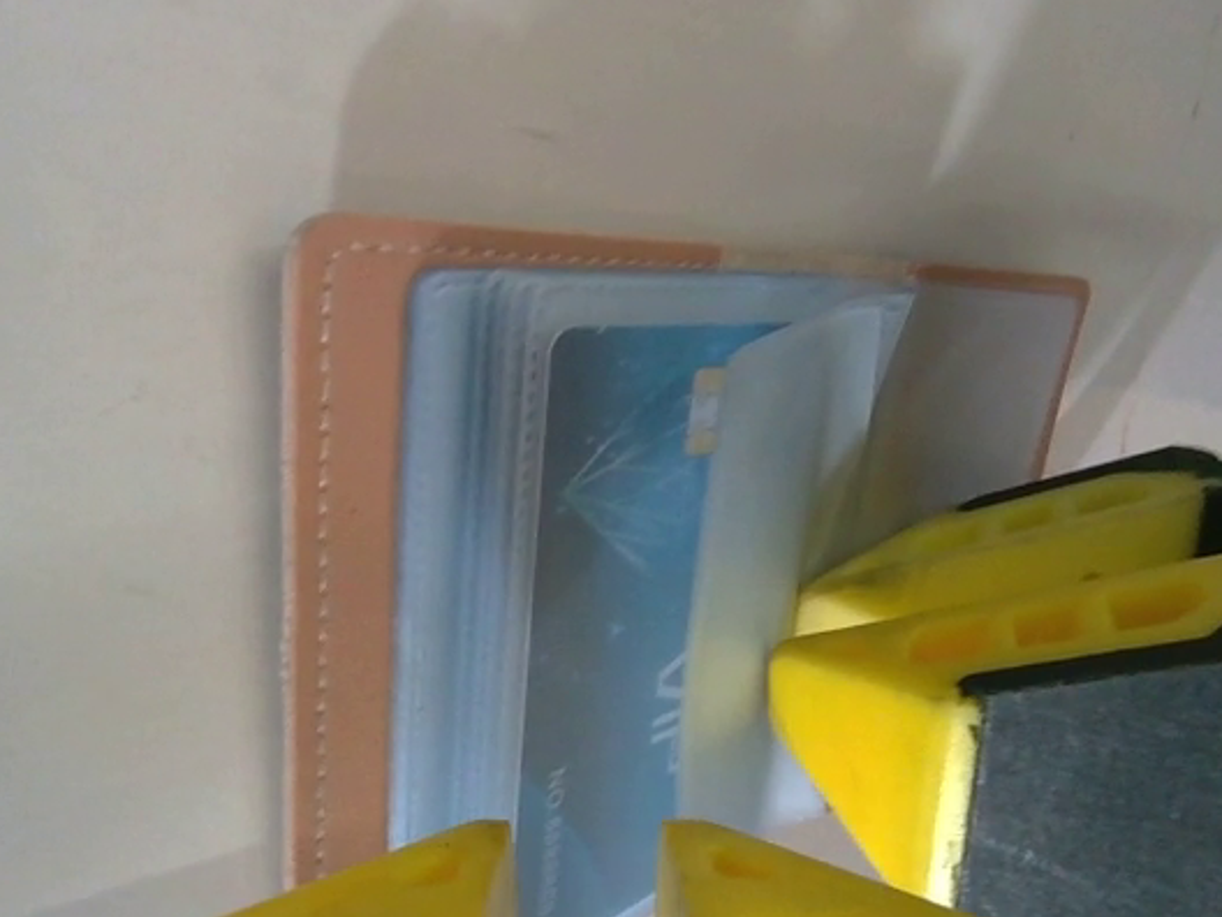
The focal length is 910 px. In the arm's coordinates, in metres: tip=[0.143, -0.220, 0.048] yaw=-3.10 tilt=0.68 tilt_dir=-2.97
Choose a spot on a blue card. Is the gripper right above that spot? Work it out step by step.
Blue card: pixel (616, 598)
Where the gripper would land: (459, 756)
Error right in the picture ≈ 0.024 m
Error up in the picture ≈ 0.015 m
Picture right, in the arm's axes = (cos(yaw), sin(yaw)) = (cos(-3.10), sin(-3.10)) = (-0.999, -0.042)
Picture up, in the arm's axes = (-sin(yaw), cos(yaw)) = (0.042, -0.999)
Move = error right × picture right + error up × picture up = 0.024 × (-0.999, -0.042) + 0.015 × (0.042, -0.999) = (-0.023, -0.016) m
Goal = tip + move = (0.143, -0.220) + (-0.023, -0.016) = (0.120, -0.236) m
Distance to move = √((-0.023)² + (-0.016)²) = 0.028 m
Lined up (within 0.02 m)? 0.028 ≥ 0.02, so no
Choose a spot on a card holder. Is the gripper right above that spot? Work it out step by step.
Card holder: pixel (325, 552)
Where the gripper would land: (459, 756)
Error right in the picture ≈ -0.011 m
Error up in the picture ≈ 0.028 m
Picture right, in the arm's axes = (cos(yaw), sin(yaw)) = (cos(-3.10), sin(-3.10)) = (-0.999, -0.042)
Picture up, in the arm's axes = (-sin(yaw), cos(yaw)) = (0.042, -0.999)
Move = error right × picture right + error up × picture up = -0.011 × (-0.999, -0.042) + 0.028 × (0.042, -0.999) = (0.012, -0.028) m
Goal = tip + move = (0.143, -0.220) + (0.012, -0.028) = (0.155, -0.248) m
Distance to move = √(0.012² + (-0.028)²) = 0.030 m
Lined up (within 0.02 m)? 0.030 ≥ 0.02, so no
